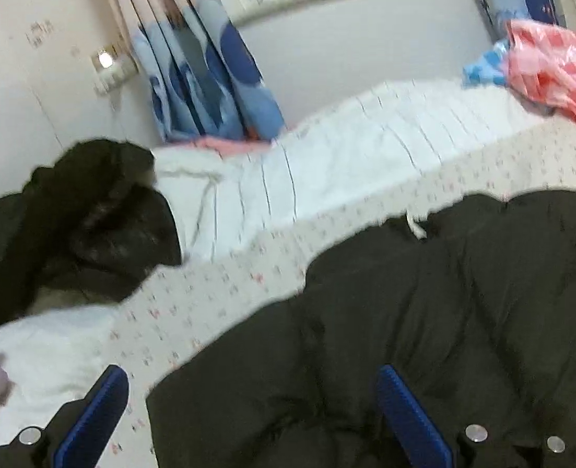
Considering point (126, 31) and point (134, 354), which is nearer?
point (134, 354)

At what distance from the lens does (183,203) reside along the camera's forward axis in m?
0.614

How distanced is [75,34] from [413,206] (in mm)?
1163

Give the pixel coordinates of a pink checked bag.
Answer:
(553, 67)

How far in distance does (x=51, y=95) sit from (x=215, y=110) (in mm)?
649

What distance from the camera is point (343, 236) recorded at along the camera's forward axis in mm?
425

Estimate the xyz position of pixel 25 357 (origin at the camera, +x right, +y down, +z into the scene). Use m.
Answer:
(-0.310, 0.137, 0.265)

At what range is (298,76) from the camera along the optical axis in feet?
2.979

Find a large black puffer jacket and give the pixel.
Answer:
(433, 348)

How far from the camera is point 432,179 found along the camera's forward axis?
0.475 m

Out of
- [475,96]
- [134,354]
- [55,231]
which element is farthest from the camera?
[475,96]

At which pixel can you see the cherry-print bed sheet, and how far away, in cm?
(198, 296), 42.3 cm

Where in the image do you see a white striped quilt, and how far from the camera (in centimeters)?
(345, 160), 60.3 centimeters

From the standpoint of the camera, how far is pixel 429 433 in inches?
2.74

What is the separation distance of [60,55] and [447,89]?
1231 millimetres

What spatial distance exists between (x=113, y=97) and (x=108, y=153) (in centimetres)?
55.9

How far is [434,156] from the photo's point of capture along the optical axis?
1.748 feet

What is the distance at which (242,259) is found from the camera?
46.4 cm

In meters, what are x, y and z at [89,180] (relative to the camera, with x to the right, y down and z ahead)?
(-0.325, -0.099, 0.458)

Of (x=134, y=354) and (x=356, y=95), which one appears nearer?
(x=134, y=354)

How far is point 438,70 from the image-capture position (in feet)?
2.971
